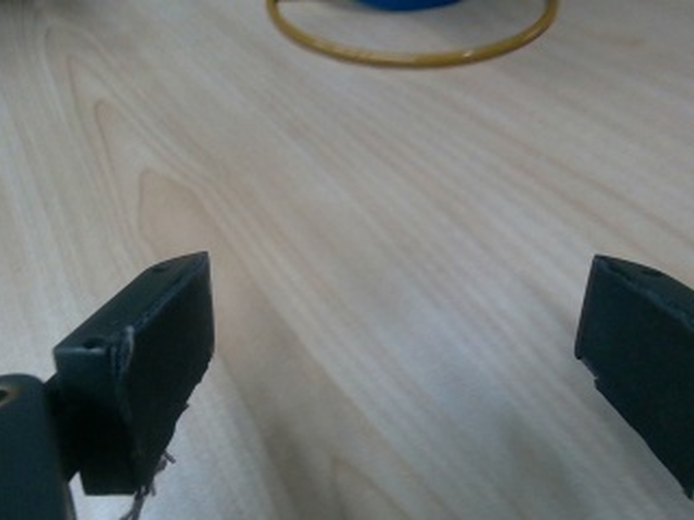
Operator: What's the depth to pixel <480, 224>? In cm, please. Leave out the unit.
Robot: 15.5
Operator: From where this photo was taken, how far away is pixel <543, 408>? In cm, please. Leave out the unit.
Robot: 11.6
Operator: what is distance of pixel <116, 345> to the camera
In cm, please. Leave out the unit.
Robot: 6.3
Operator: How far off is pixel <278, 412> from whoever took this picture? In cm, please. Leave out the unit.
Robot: 11.8
